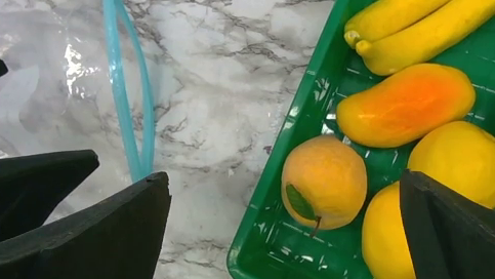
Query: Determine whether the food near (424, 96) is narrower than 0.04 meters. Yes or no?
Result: no
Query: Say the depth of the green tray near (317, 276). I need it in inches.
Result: 15.0
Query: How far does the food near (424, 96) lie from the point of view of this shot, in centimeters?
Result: 33.0
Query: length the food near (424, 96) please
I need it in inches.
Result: 4.4
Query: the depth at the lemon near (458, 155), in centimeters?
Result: 30.0
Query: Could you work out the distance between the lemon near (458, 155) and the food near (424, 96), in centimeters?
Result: 5.8
